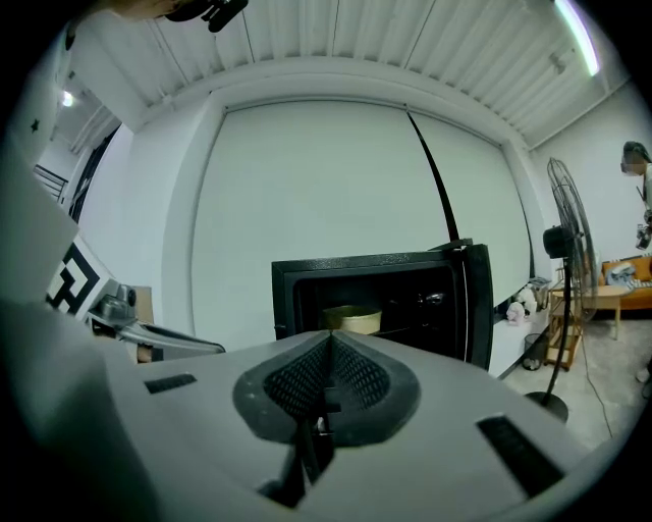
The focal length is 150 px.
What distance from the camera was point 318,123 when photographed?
102.6 cm

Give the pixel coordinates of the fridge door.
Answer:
(477,301)

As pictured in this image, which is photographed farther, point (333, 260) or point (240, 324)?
point (240, 324)

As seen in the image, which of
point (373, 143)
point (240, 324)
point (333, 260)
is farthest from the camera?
point (373, 143)

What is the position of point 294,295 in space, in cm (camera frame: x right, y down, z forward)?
(-5.6, 6.4, 25.5)

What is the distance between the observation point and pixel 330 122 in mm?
1034

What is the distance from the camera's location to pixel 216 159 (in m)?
0.926

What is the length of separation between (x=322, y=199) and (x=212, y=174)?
33.90 inches

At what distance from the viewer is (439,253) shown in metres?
0.271

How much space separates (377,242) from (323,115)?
1192 millimetres

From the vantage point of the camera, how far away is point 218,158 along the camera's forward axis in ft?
3.046

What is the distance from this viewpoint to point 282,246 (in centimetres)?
84.1

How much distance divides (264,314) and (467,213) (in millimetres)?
1617

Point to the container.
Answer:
(350, 318)

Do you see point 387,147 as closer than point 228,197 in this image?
No

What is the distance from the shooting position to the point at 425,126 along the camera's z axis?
1117 millimetres

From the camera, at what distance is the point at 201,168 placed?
0.883 meters

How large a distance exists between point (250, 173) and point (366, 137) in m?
0.929

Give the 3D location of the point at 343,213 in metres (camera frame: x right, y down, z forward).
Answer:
(0.094, -0.265, 0.899)
